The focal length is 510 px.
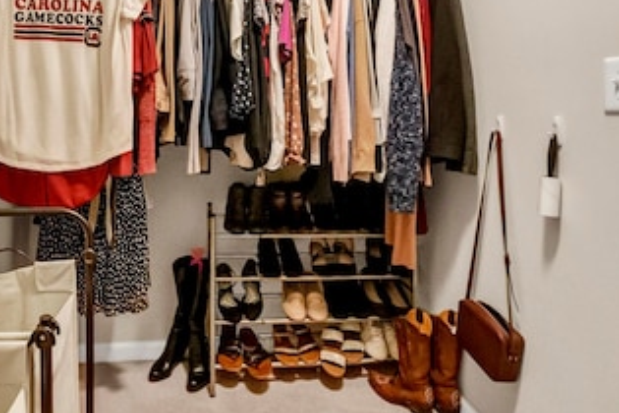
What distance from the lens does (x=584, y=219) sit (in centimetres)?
135

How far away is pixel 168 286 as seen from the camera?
2.48 m

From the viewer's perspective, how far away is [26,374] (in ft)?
2.85

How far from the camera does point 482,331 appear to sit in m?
1.71

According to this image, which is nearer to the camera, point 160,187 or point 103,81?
point 103,81

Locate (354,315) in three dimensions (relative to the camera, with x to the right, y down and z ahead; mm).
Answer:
(192, 447, 2319)

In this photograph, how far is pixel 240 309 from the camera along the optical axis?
2257 mm

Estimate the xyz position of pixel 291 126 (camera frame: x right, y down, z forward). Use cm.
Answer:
(-7, -31, 190)

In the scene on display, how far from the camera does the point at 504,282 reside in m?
1.73

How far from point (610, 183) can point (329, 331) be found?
1.40 metres

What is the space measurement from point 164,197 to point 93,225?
18.3 inches

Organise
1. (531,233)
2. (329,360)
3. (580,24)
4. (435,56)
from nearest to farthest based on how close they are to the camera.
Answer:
(580,24), (531,233), (435,56), (329,360)

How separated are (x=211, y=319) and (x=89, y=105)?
3.33 ft

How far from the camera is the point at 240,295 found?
2357 millimetres

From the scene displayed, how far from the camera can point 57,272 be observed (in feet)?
4.10

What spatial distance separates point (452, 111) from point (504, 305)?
26.7 inches

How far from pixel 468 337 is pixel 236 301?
98 centimetres

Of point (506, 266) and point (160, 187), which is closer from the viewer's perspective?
point (506, 266)

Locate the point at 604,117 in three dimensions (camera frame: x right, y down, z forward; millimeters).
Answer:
(721, -227, 1250)

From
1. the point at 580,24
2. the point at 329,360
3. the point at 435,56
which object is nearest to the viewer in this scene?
the point at 580,24

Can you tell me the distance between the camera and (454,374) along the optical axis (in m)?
2.05

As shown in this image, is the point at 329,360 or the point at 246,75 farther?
the point at 329,360

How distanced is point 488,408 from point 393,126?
101 cm
